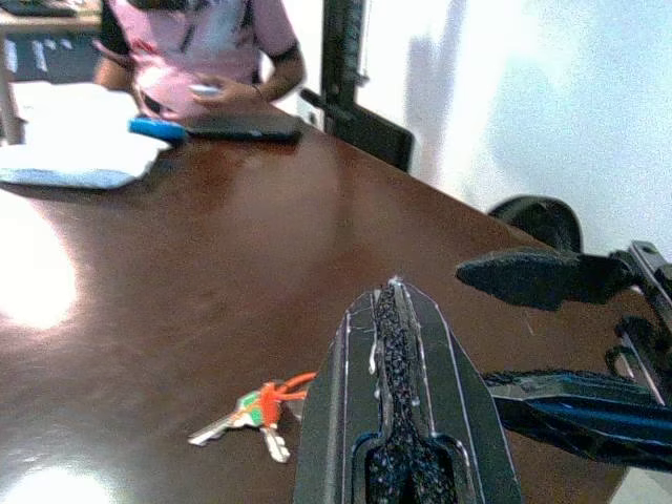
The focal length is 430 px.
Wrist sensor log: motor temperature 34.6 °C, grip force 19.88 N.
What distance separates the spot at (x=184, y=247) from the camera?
~374 millimeters
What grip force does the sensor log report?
The reported grip force is 19.88 N.
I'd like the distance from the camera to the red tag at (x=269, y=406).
~251 millimeters
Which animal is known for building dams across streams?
The beaver.
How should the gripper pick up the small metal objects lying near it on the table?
Grip the orange or green part gently.
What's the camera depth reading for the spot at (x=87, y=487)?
~206 millimeters
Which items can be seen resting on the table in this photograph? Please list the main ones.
Keys, a white bundle, a blue object and a dark flat object.
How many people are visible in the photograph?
One.
